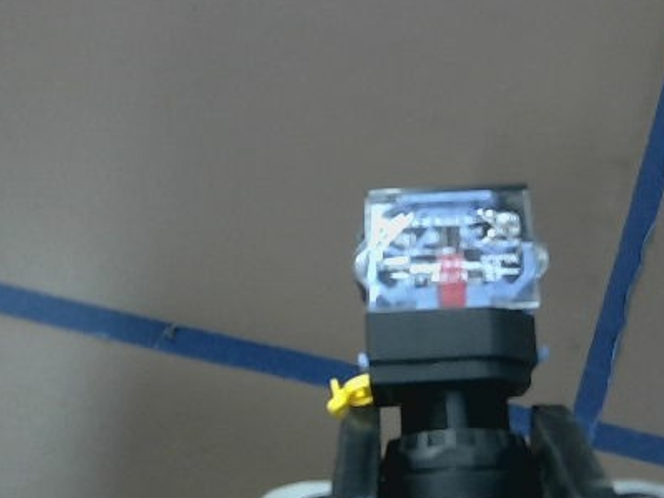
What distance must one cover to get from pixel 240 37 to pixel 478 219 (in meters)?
0.13

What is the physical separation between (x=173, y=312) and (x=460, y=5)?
13.5 cm

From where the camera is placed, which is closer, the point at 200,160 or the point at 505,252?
the point at 505,252

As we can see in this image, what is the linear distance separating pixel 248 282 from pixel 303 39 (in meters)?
0.08

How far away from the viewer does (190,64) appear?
0.25 meters

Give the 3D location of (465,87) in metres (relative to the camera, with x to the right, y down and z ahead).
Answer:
(0.043, -0.052, 0.250)

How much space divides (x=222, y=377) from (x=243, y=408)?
0.01m

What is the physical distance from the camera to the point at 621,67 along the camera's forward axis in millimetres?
248

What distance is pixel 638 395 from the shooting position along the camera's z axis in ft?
0.83

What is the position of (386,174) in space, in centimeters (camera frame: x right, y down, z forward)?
(1.8, -2.4, 25.2)

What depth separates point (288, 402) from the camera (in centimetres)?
25.5

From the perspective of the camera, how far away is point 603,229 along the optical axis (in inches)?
9.86

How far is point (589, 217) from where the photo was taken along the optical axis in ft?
0.82

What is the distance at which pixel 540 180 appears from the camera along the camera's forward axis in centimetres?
25.1

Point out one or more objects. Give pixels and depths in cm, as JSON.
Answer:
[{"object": "button", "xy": [451, 343], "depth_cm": 13.7}]

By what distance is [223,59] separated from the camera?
252 millimetres

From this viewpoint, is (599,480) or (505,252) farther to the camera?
(505,252)

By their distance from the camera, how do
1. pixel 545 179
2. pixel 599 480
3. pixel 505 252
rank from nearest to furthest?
pixel 599 480, pixel 505 252, pixel 545 179
